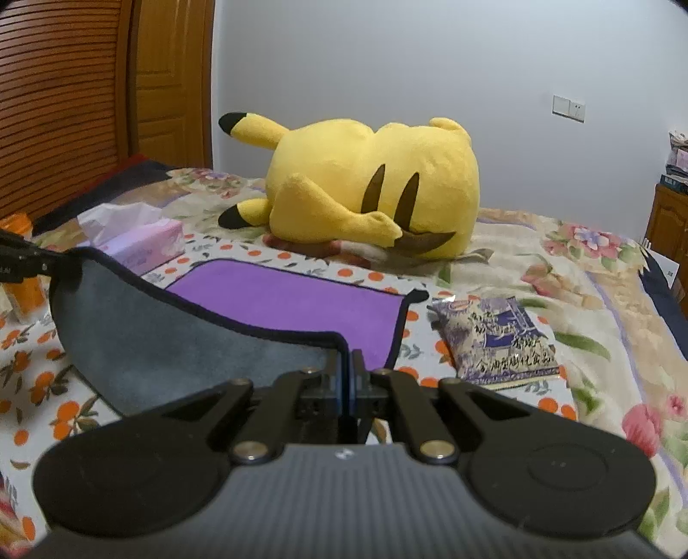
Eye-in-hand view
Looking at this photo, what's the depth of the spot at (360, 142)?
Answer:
20.1 in.
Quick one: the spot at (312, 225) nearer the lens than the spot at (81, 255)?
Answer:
No.
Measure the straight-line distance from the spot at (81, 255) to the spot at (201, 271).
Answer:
8.3 in.
